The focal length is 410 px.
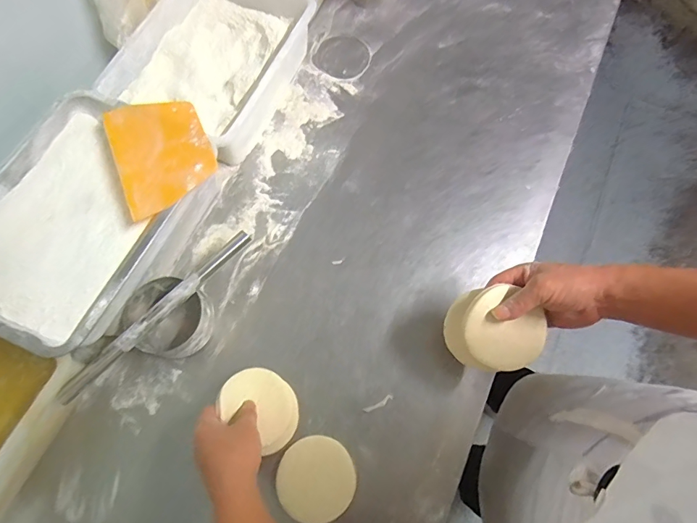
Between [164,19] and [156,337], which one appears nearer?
[156,337]

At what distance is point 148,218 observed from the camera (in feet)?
1.820

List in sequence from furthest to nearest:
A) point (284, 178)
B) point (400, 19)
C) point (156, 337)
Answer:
point (400, 19) → point (284, 178) → point (156, 337)

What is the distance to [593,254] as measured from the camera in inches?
62.08

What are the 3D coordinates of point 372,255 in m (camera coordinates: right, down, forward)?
(0.039, -0.010, 0.665)

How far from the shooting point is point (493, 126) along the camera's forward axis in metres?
0.733

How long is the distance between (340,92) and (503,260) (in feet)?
1.396

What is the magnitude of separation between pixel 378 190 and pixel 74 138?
1.582 feet

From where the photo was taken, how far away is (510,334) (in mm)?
497

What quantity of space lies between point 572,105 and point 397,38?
0.352 m

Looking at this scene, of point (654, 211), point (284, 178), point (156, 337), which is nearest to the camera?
point (156, 337)

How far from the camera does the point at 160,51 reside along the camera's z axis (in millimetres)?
746

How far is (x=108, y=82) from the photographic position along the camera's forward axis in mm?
671

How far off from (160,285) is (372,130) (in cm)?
43.9

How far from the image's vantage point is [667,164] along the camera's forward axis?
1684 millimetres

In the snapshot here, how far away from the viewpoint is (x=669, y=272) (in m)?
0.422

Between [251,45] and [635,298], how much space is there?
0.732 metres

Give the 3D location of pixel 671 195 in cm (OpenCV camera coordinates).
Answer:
(128.3, -26.1, 163.8)

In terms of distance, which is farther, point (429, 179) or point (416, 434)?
point (429, 179)

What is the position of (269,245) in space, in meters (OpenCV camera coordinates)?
(-0.128, -0.025, 0.670)

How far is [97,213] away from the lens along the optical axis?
589mm

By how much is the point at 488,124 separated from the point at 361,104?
0.233m
